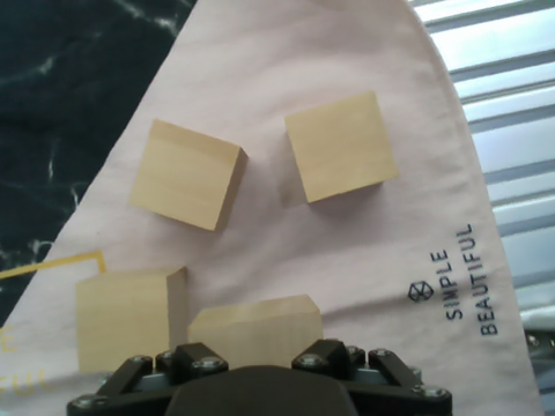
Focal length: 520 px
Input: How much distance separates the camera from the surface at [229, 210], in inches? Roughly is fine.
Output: Approx. 15 in
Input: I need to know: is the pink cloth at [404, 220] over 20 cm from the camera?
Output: Yes
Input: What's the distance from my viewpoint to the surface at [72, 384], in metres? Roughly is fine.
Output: Approx. 0.40 m
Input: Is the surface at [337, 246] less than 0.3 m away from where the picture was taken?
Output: No
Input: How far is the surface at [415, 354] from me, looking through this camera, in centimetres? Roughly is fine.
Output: Approx. 39 cm
